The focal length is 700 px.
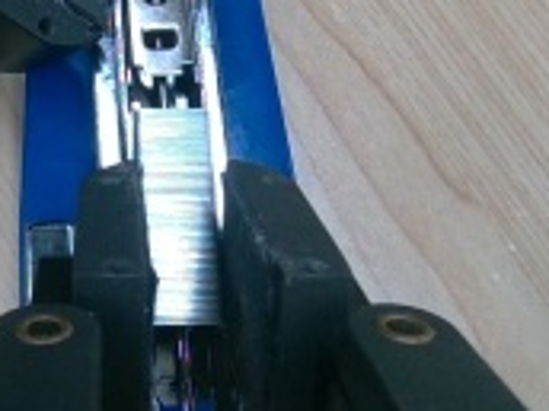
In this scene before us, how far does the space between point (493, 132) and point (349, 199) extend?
1.49 inches

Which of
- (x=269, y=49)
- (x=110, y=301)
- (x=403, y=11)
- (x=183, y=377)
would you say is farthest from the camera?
(x=403, y=11)

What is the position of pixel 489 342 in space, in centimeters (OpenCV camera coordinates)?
(4.3, 2.8, 15.7)

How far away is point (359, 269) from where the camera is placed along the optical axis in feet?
0.51

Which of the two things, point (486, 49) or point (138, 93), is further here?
point (486, 49)

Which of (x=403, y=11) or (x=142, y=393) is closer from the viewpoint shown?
(x=142, y=393)

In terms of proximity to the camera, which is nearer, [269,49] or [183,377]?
[183,377]

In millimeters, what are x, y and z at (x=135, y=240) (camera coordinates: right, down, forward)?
(-15, 4, 75)

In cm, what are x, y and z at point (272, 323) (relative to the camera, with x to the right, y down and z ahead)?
(0.0, 1.2, 7.5)

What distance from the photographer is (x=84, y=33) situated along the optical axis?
123 mm

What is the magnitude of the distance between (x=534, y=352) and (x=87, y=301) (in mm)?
117

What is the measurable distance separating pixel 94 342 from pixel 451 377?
3.2cm

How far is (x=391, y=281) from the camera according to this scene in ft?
0.51

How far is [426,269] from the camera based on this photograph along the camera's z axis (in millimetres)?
158

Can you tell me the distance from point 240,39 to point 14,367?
0.11 meters

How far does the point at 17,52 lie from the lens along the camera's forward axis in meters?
0.12

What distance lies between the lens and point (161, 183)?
0.10m

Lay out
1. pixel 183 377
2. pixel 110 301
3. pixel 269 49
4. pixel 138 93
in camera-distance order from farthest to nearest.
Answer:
pixel 269 49 > pixel 138 93 > pixel 183 377 > pixel 110 301

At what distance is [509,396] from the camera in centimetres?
6.4

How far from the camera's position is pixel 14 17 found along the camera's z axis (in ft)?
0.37

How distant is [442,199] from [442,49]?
0.04 meters

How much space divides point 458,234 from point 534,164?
0.03 metres

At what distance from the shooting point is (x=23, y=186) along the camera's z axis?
0.438 feet
